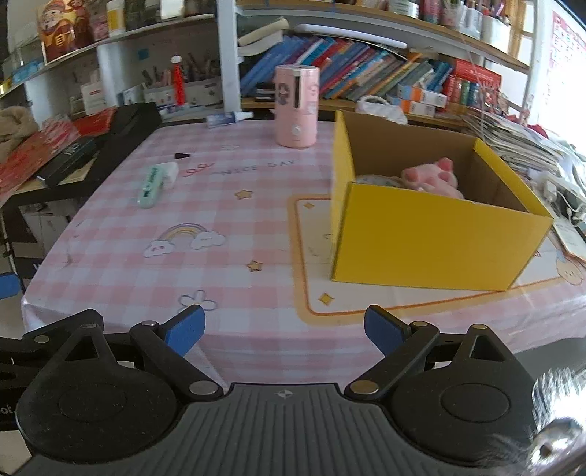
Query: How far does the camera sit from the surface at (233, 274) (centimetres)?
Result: Roughly 28.6 centimetres from the viewpoint.
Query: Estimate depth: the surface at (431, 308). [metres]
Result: 0.252 metres from the camera.
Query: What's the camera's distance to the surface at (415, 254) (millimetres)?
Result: I'd say 236 millimetres.
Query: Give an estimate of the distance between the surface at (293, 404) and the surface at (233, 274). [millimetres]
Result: Best guess: 241 millimetres.
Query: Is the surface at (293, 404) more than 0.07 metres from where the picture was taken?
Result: no
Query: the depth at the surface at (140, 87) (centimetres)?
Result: Maybe 74.2 centimetres.
